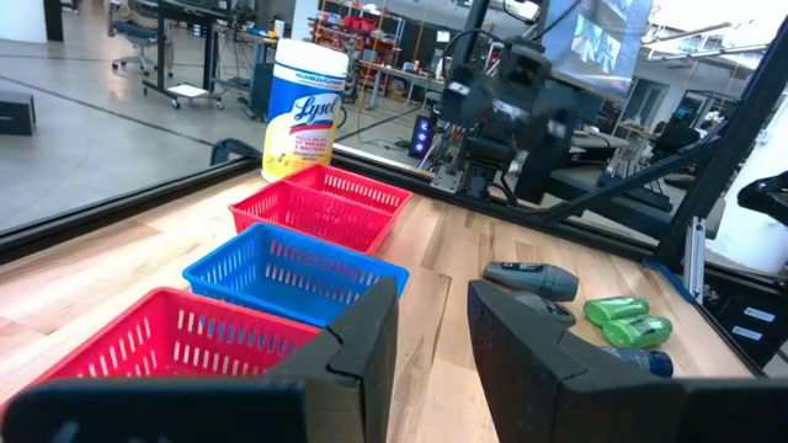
Measured from the fingertips, the grey bottle @ <532, 279> is 17 inches away.
